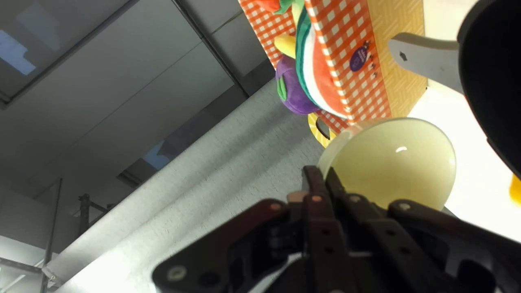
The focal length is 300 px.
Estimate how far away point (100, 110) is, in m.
2.44
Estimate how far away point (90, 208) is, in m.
2.54
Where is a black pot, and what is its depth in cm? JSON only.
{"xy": [499, 77], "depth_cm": 13.9}
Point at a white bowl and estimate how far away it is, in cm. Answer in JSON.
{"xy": [398, 162], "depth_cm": 17.9}
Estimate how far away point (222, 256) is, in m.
0.09
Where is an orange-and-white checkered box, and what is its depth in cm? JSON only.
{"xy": [366, 91], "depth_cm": 25.9}
